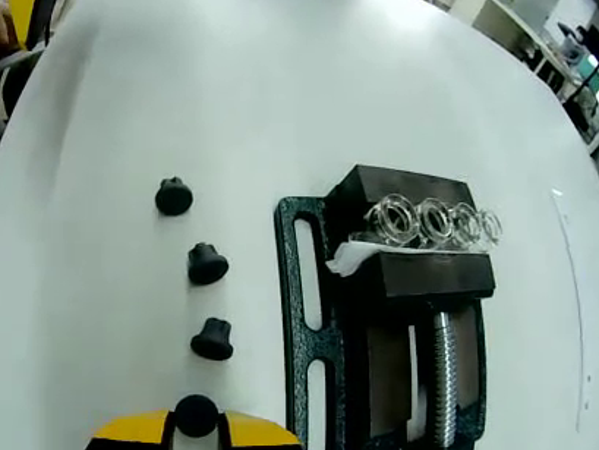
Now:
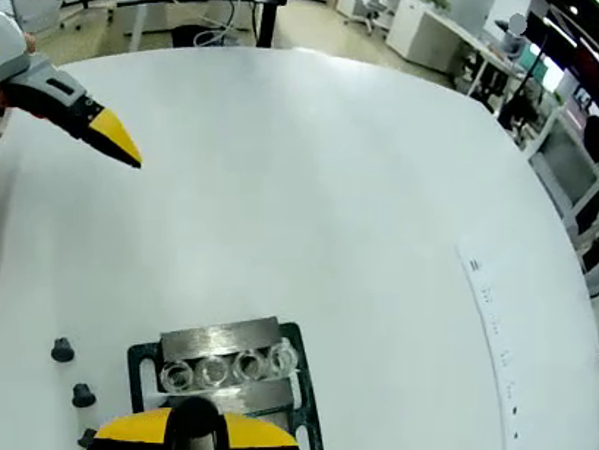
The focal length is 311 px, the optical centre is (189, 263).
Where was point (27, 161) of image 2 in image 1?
[114, 15]
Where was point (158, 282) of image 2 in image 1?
[307, 132]
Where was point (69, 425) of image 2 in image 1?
[174, 316]
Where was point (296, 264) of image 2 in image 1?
[442, 154]
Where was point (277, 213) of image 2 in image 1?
[414, 101]
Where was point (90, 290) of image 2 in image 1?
[214, 129]
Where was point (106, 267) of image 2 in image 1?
[235, 107]
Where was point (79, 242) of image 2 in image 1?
[195, 80]
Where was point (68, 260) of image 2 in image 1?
[179, 96]
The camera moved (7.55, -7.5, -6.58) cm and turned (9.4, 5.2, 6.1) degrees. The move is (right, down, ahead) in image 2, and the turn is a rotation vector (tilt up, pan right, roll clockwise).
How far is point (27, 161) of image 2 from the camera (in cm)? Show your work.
Same point in image 1: (114, 15)
Lens distortion: too large to triangulate
Depth ≈ 32.6 cm
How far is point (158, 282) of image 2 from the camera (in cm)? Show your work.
Same point in image 1: (307, 132)
Lens distortion: too large to triangulate
Depth ≈ 25.8 cm
